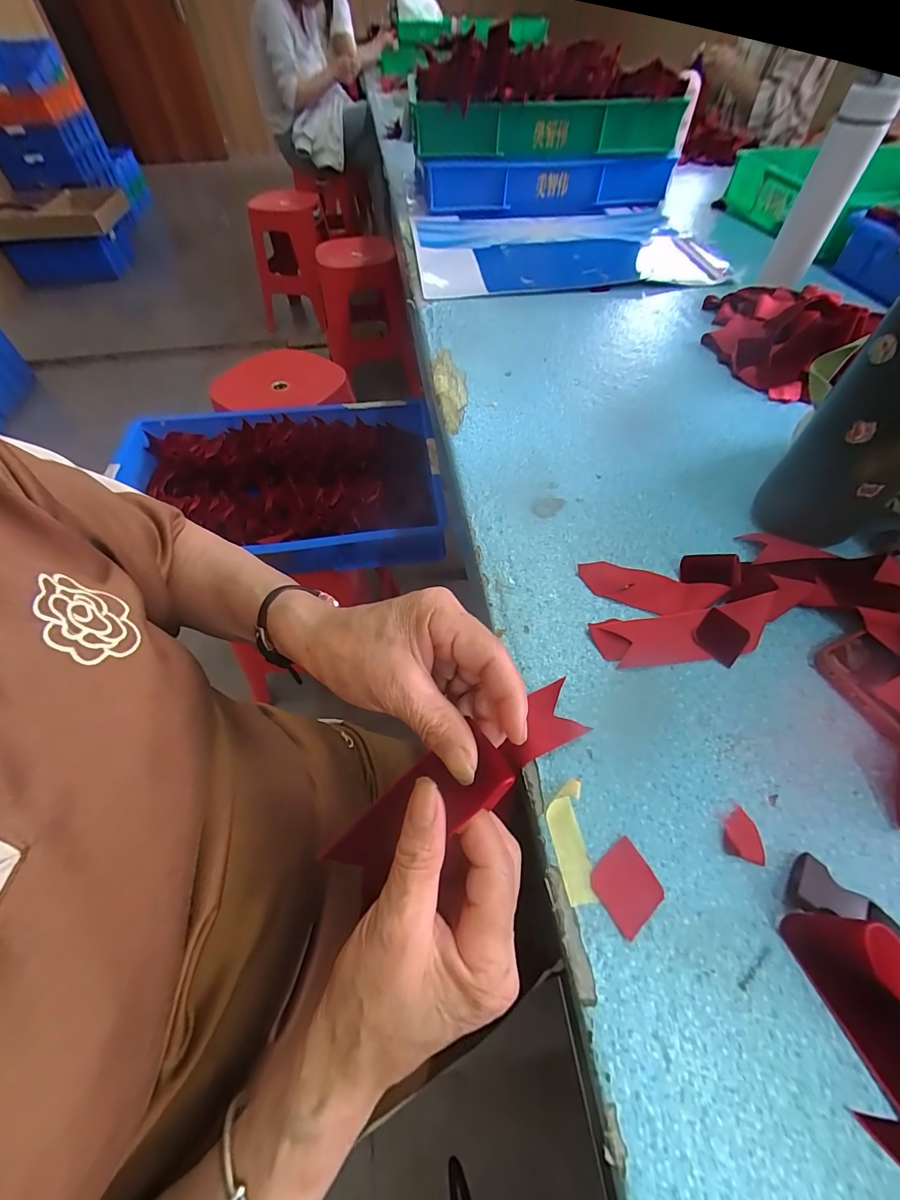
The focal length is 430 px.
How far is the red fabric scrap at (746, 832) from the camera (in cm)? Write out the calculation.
Edge pixels: (736, 806), (755, 865)
Physical size ≈ 3.6 cm
Size in pixels = √((755 − 736)² + (865 − 806)²) = 62 px
Distance = focal length × physical size ÷ size in pixels = 430 × 3.6 ÷ 62 = 25.0 cm
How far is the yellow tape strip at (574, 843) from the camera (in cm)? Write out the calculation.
Edge pixels: (562, 786), (578, 907)
Physical size ≈ 7.0 cm
Size in pixels = √((578 − 562)² + (907 − 786)²) = 122 px
Distance = focal length × physical size ÷ size in pixels = 430 × 7.0 ÷ 122 = 24.7 cm
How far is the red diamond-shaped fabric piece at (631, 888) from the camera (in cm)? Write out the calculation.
Edge pixels: (605, 852), (648, 920)
Physical size ≈ 4.4 cm
Size in pixels = √((648 − 605)² + (920 − 852)²) = 80 px
Distance = focal length × physical size ÷ size in pixels = 430 × 4.4 ÷ 80 = 23.7 cm
